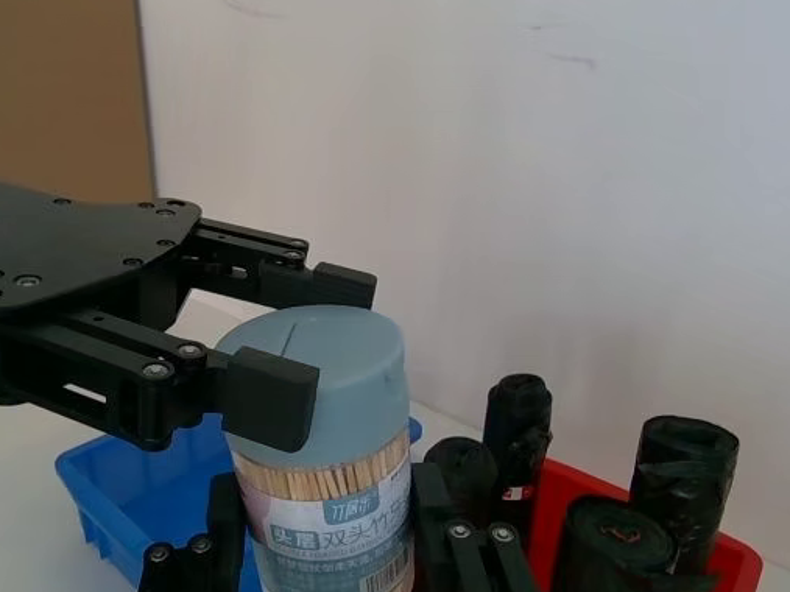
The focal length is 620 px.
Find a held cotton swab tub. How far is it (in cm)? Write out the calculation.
Location: (326, 471)
Edge pixels: (235, 471), (410, 454)
Size in the image = √((410 - 235)² + (471 - 454)²) = 176 px
True size ≈ 4.2 cm
Distance = focal length × true size / size in the image = 620 × 4.2 / 176 = 14.8 cm
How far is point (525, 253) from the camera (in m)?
0.531
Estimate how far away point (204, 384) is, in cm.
12.8
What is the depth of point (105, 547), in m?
0.454
